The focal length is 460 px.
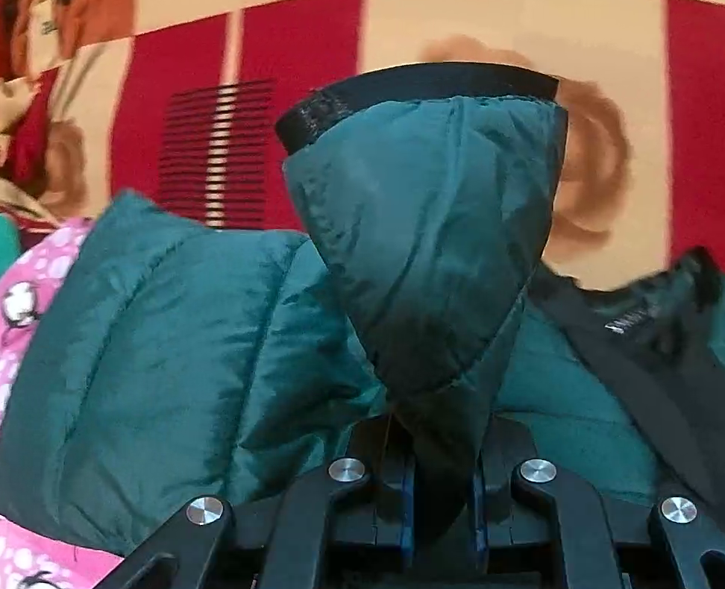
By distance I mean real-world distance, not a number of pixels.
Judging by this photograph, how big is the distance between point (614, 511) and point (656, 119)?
36.4 centimetres

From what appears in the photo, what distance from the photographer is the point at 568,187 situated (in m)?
0.34

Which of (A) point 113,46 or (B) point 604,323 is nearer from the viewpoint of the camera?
(B) point 604,323

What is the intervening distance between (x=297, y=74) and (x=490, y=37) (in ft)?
0.56

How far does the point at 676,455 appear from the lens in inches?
8.19

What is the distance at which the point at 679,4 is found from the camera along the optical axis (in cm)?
26.8

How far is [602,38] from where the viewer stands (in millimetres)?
298

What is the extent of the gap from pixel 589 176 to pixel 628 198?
0.130ft

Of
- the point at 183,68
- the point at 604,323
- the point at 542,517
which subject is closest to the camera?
the point at 542,517

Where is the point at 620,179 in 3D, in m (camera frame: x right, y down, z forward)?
(0.210, -0.095, 0.327)

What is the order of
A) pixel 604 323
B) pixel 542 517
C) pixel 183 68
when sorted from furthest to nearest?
pixel 183 68, pixel 604 323, pixel 542 517

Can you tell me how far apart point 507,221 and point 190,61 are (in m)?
0.44

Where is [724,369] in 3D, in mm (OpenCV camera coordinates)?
(250, 57, 247)

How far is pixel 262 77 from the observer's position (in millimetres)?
385

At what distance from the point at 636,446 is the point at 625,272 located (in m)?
0.17

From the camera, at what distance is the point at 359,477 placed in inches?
3.12

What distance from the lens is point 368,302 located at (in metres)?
0.07

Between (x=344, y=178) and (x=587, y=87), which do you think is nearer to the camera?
(x=344, y=178)

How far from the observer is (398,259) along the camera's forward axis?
2.77 inches

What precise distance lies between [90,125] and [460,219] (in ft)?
1.67

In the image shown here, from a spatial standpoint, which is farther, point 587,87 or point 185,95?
point 185,95

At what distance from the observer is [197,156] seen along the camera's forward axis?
40.6 centimetres

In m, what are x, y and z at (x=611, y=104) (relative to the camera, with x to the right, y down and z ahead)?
(0.200, -0.157, 0.313)
